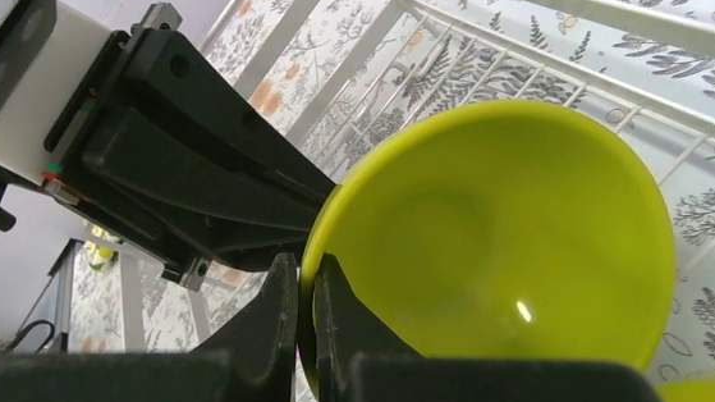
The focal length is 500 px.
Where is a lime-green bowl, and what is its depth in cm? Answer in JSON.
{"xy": [503, 229], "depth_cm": 16.8}
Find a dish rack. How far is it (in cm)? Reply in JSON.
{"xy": [372, 92], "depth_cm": 40.1}
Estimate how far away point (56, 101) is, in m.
0.158
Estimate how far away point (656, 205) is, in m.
0.137
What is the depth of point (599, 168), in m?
0.140
